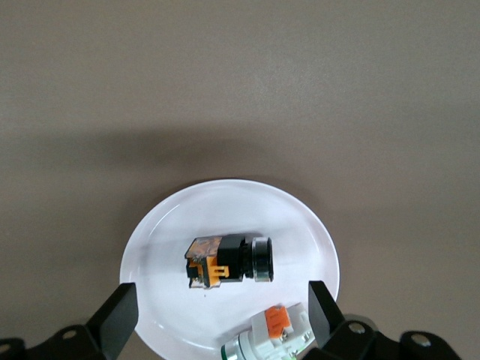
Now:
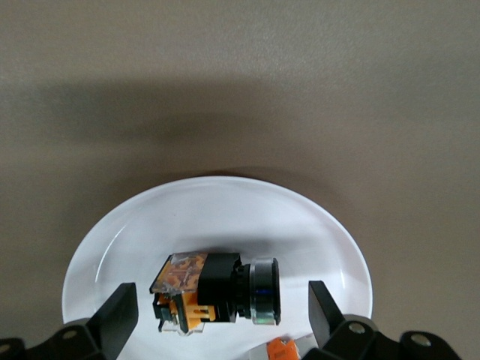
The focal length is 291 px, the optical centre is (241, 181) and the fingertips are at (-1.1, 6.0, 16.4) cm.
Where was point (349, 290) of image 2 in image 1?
[323, 266]
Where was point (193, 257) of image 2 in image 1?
[211, 239]
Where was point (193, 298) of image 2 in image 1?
[214, 261]
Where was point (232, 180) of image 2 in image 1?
[239, 182]
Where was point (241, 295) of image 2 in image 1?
[246, 259]
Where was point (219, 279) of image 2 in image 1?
[231, 249]
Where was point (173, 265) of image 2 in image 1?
[198, 243]
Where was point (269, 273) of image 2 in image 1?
[265, 246]
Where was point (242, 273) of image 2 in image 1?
[247, 246]
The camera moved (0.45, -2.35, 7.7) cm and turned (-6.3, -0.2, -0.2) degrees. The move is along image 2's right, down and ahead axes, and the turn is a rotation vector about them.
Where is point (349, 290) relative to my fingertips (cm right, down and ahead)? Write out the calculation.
In image 1: (323, 266)
Lens distortion: small
With the camera's turn undone = (323, 266) rotated by (6.3, 0.2, 0.2) degrees = (322, 233)
Shift in y = 233 - 290 = -57 px
Pixels from centre = 233 - 181 = 52 px
Depth = (focal length * move down - pixels from centre * move ahead) / shift = (291 * (-2.35) - 52 * 7.7) / (-57) = (-683.85 - 400.4) / (-57) = -1084.25 / (-57) = 19.0 cm
Right of the camera = (x - centre x) * depth / focal length = (349 - 241) * 19.0 / 291 = 7.1 cm
Down from the camera = (y - centre y) * depth / focal length = (290 - 181) * 19.0 / 291 = 7.1 cm
From the fingertips = (right, down, depth) - fingertips = (7.1, 7.1, 19.0) - (-1.1, 6.0, 16.4) = (8.2, 1.1, 2.6) cm
Between the fingers? no
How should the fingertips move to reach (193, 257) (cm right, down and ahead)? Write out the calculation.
In image 1: (211, 239)
Lens distortion: small
With the camera's turn undone = (211, 239) rotated by (6.3, 0.2, 0.2) degrees = (212, 206)
Shift in y = 206 - 257 = -51 px
Pixels from centre = 206 - 181 = 25 px
Depth = (focal length * move down - pixels from centre * move ahead) / shift = (291 * (-2.35) - 25 * 7.7) / (-51) = (-683.85 - 192.5) / (-51) = -876.35 / (-51) = 17.2 cm
Right of the camera = (x - centre x) * depth / focal length = (193 - 241) * 17.2 / 291 = -2.8 cm
Down from the camera = (y - centre y) * depth / focal length = (257 - 181) * 17.2 / 291 = 4.5 cm
From the fingertips = (right, down, depth) - fingertips = (-2.8, 4.5, 17.2) - (-1.1, 6.0, 16.4) = (-1.7, -1.5, 0.8) cm
Between the fingers? maybe
